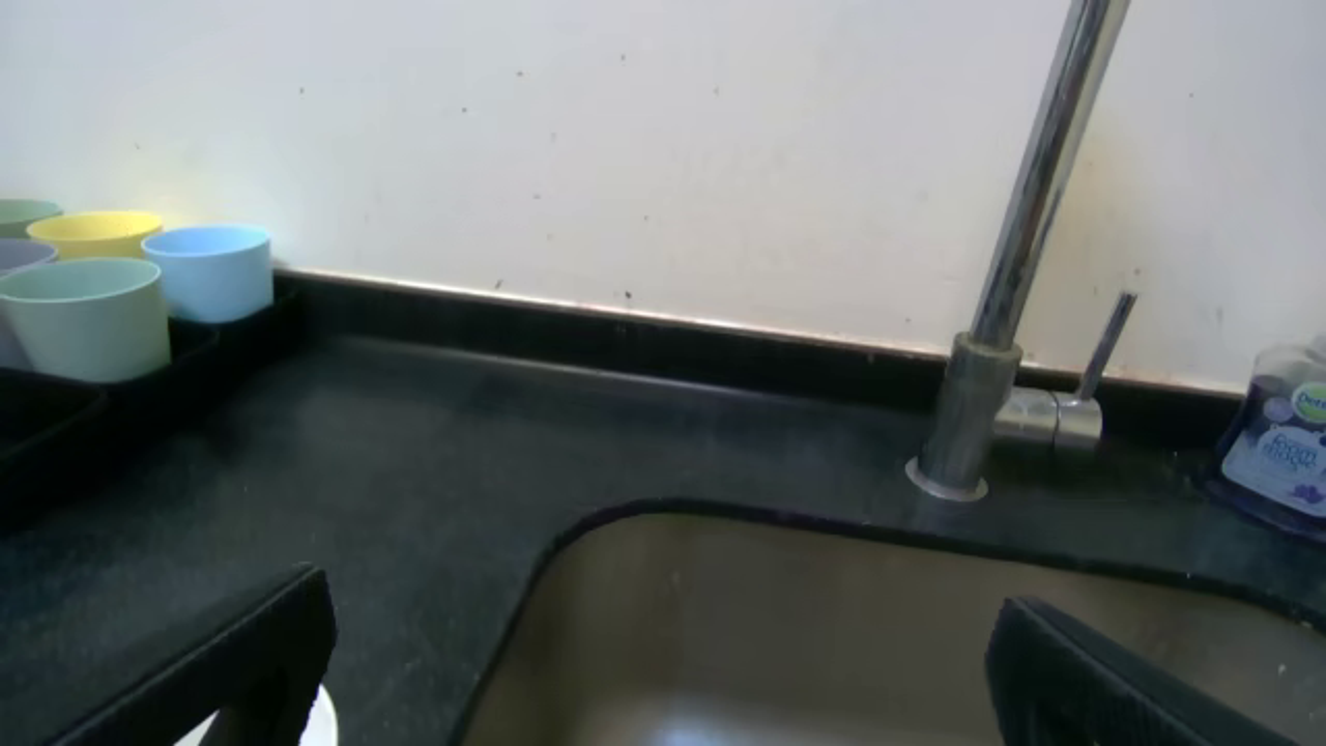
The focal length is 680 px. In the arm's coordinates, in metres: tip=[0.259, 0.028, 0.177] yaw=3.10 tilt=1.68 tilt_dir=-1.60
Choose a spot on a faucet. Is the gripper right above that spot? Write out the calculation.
Faucet: pixel (987, 411)
Spot straight below the gripper: below the image
Offset right in the image: about 0.157 m
Offset up in the image: about 0.242 m
Image right, in the arm's axes = (cos(yaw), sin(yaw)) = (cos(3.10), sin(3.10)) = (-0.999, 0.042)
Image up, in the arm's axes = (-sin(yaw), cos(yaw)) = (-0.042, -0.999)
Move = offset right * image right + offset up * image up = 0.157 * (-0.999, 0.042) + 0.242 * (-0.042, -0.999) = (-0.167, -0.235) m
New position = tip + move = (0.259, 0.028) + (-0.167, -0.235) = (0.092, -0.207) m
Length of the move = sqrt((-0.167)^2 + (-0.235)^2) = 0.288 m
Lined up (within 0.02 m)? 0.288 >= 0.02, so no
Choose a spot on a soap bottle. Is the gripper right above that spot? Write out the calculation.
Soap bottle: pixel (1269, 469)
Spot straight below the gripper: below the image
Offset right in the image: about 0.320 m
Offset up in the image: about 0.251 m
Image right, in the arm's axes = (cos(yaw), sin(yaw)) = (cos(3.10), sin(3.10)) = (-0.999, 0.042)
Image up, in the arm's axes = (-sin(yaw), cos(yaw)) = (-0.042, -0.999)
Move = offset right * image right + offset up * image up = 0.320 * (-0.999, 0.042) + 0.251 * (-0.042, -0.999) = (-0.330, -0.237) m
New position = tip + move = (0.259, 0.028) + (-0.330, -0.237) = (-0.071, -0.209) m
Length of the move = sqrt((-0.330)^2 + (-0.237)^2) = 0.406 m
Lined up (within 0.02 m)? 0.406 >= 0.02, so no
